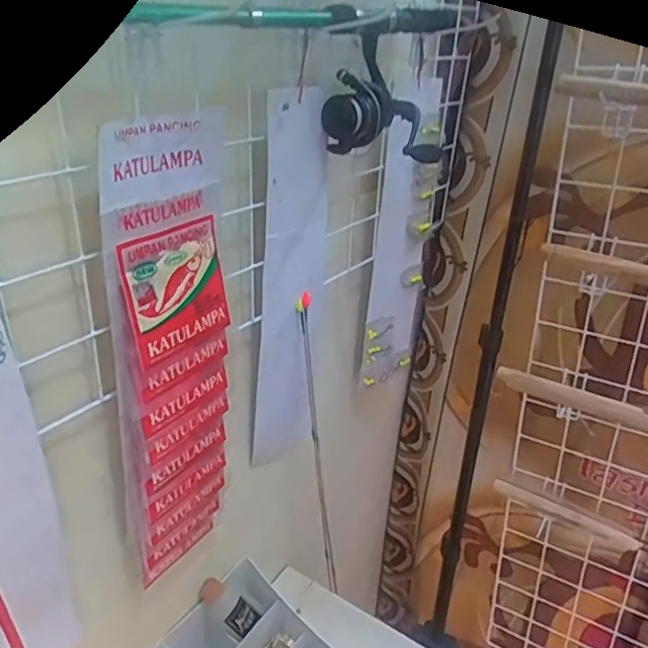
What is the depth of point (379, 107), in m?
0.558
